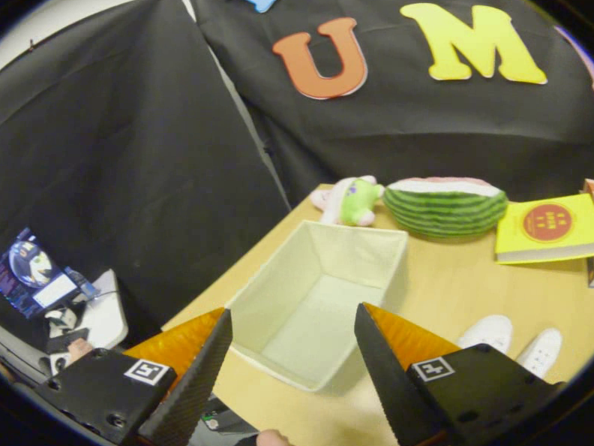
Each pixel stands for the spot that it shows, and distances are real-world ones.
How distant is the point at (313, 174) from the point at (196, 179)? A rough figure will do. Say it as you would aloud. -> nineteen inches
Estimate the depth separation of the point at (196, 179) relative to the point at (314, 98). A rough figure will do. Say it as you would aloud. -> five inches
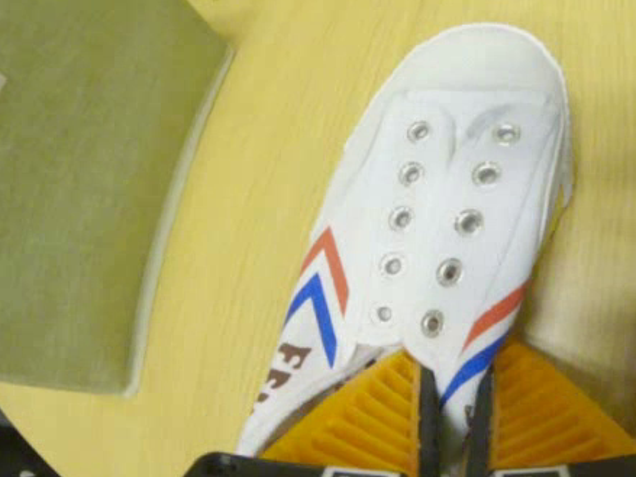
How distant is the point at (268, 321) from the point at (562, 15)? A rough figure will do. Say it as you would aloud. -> nine inches
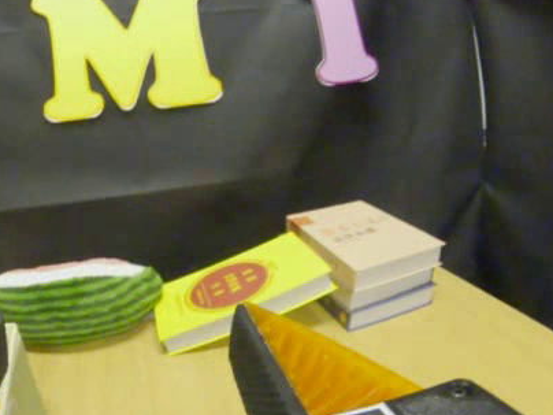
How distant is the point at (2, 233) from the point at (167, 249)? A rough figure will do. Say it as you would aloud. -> fourteen inches
